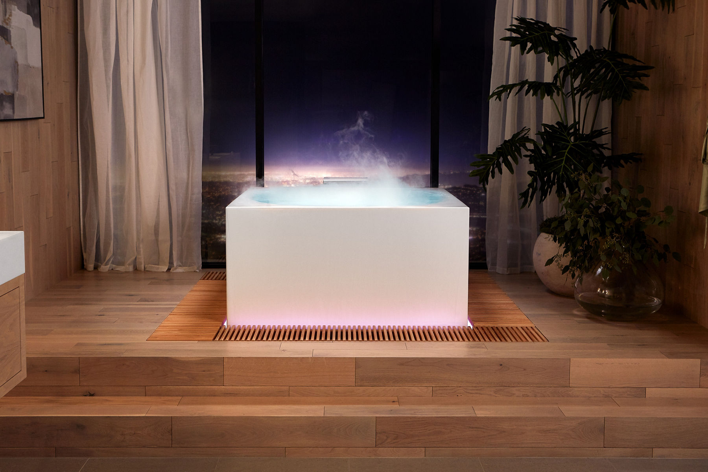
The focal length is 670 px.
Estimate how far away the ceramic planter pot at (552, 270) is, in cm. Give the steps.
Edge pixels: (542, 232), (571, 296)
Real size ≈ 37.4 cm
Apparent size = sqrt((571 - 542)^2 + (296 - 232)^2) = 70 px
Distance from the camera = focal length * real size / apparent size = 670 * 37.4 / 70 = 358.0 cm
